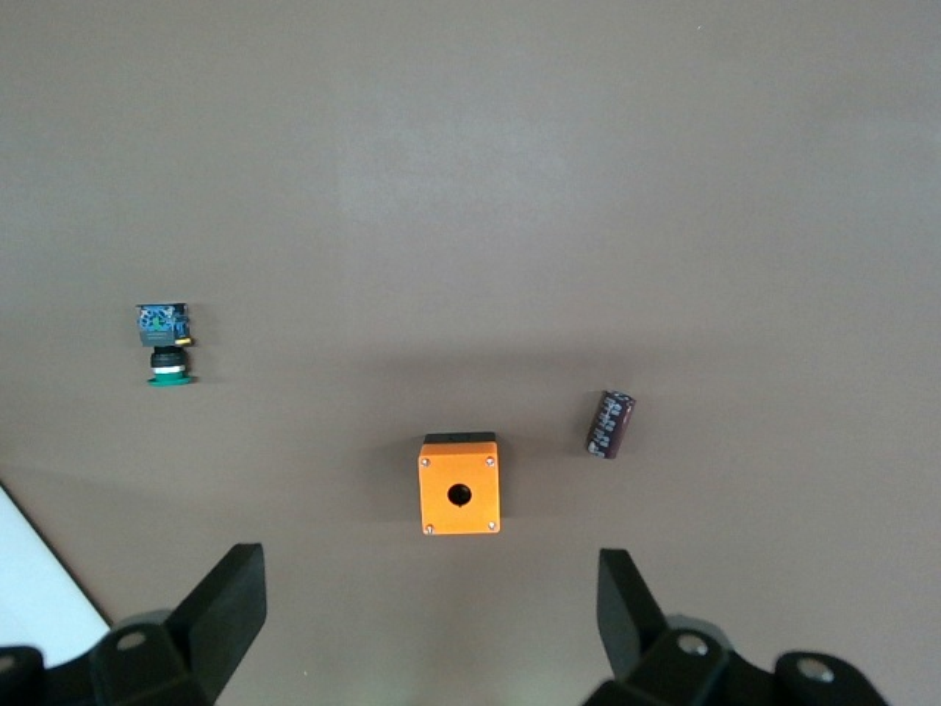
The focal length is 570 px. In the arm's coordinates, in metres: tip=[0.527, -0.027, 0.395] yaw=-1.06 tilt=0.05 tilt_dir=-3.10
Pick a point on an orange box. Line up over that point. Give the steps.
Orange box: pixel (459, 464)
Going straight down, the gripper lands at: (468, 351)
Offset right in the picture ≈ -0.009 m
Offset up in the picture ≈ -0.094 m
Picture right, in the arm's axes = (cos(yaw), sin(yaw)) = (cos(-1.06), sin(-1.06)) = (0.489, -0.872)
Picture up, in the arm's axes = (-sin(yaw), cos(yaw)) = (0.872, 0.489)
Move = offset right × picture right + offset up × picture up = -0.009 × (0.489, -0.872) + (-0.094) × (0.872, 0.489) = (-0.086, -0.038) m
New position = tip + move = (0.527, -0.027) + (-0.086, -0.038) = (0.441, -0.065) m
Distance to move = √((-0.086)² + (-0.038)²) = 0.094 m
Lined up before the move (within 0.02 m)? 0.094 ≥ 0.02, so no
